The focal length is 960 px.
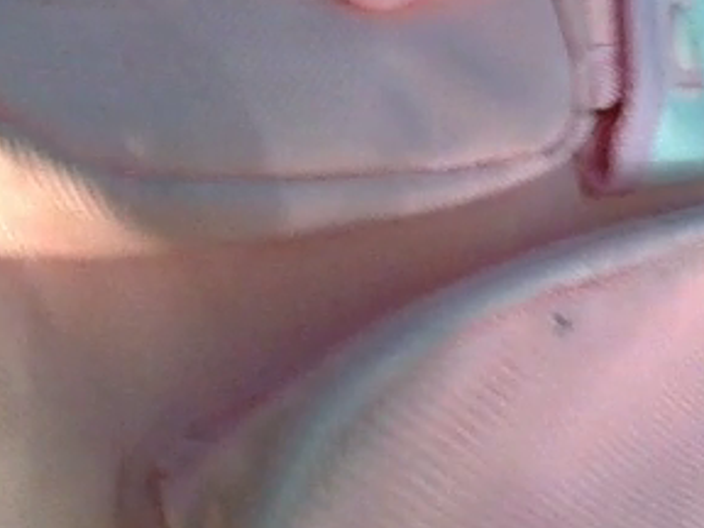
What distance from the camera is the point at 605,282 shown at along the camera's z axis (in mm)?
163

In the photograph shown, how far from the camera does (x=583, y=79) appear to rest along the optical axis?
0.173 meters

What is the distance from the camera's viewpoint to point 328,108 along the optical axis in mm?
137

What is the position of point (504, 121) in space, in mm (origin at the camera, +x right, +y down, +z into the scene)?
(25, -24, 155)

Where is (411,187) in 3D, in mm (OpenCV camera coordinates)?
(9, -12, 144)

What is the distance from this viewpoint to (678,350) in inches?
7.08

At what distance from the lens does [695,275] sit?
18.5cm

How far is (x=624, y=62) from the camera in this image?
0.182m

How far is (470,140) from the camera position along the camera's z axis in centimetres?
15.0

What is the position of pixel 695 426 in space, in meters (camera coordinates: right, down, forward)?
(0.069, 0.033, 0.184)

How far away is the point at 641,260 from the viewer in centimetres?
17.1

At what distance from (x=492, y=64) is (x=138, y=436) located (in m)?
0.080

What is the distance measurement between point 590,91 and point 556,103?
1.3cm

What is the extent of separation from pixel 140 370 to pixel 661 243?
0.100 m

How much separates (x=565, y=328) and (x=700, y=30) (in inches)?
3.60

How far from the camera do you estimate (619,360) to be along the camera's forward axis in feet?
0.542
